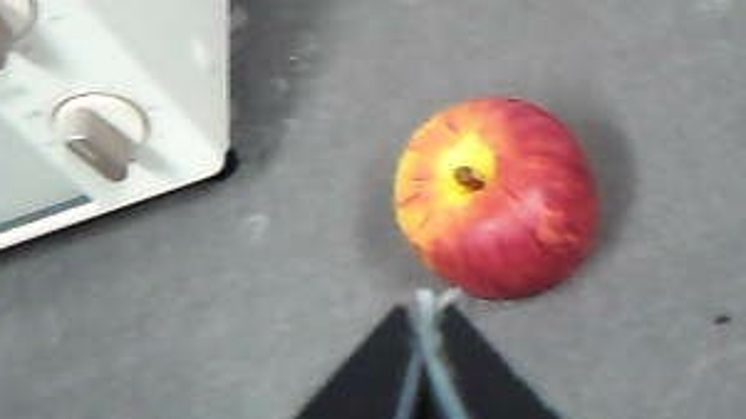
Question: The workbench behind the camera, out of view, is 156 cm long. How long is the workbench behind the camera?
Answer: The workbench is 156 cm long.

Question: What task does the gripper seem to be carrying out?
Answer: It seems to be reaching for the fruit on the grey surface.

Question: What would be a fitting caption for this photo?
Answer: A robot gripper approaches a red and yellow apple beside a white appliance with knobs.

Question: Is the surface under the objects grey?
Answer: Yes, it is grey.

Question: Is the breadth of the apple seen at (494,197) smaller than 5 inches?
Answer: yes

